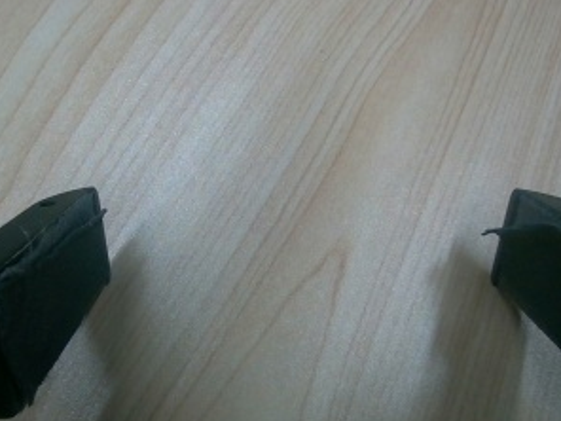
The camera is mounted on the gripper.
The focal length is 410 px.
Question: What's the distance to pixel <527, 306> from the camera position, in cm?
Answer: About 8.1 cm.

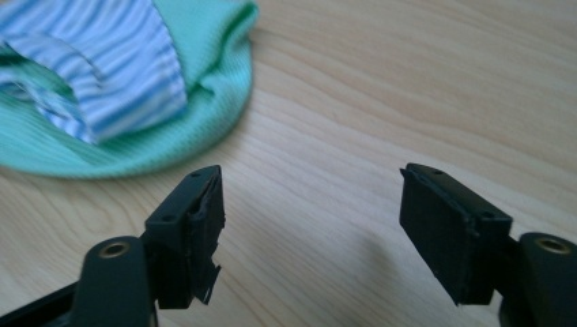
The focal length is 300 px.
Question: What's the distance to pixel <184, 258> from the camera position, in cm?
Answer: About 6.5 cm.

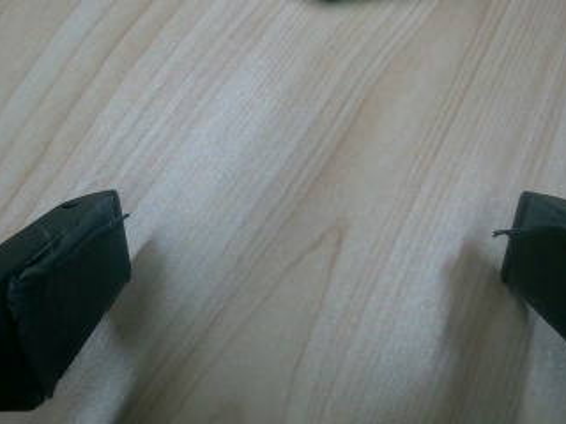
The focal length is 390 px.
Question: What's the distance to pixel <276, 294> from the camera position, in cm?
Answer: About 9.5 cm.

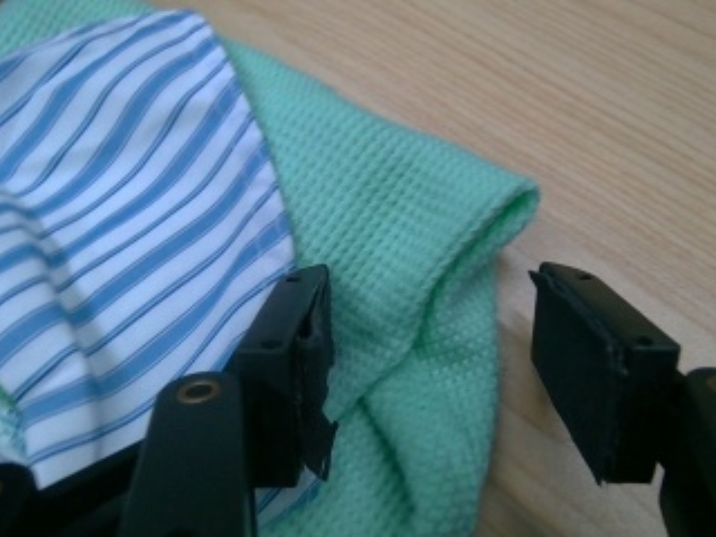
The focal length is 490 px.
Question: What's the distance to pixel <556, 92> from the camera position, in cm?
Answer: About 13.8 cm.

